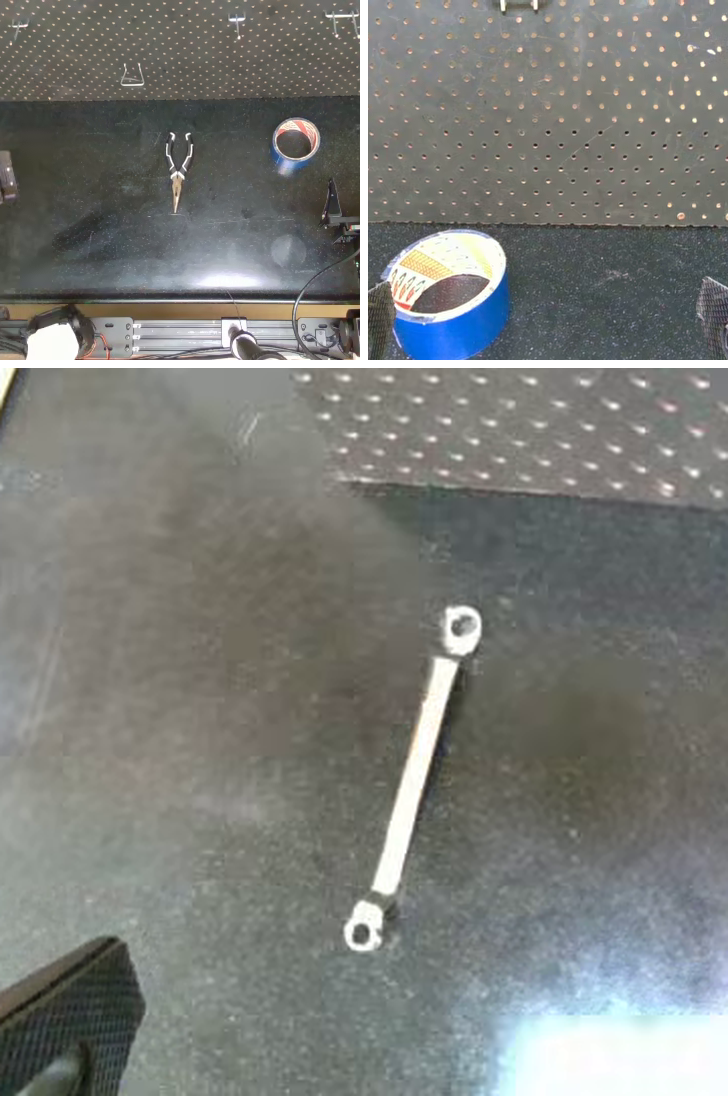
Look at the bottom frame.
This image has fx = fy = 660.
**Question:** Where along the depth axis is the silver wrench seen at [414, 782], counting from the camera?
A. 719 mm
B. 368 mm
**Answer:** B

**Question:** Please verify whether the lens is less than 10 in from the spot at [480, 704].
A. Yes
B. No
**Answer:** B

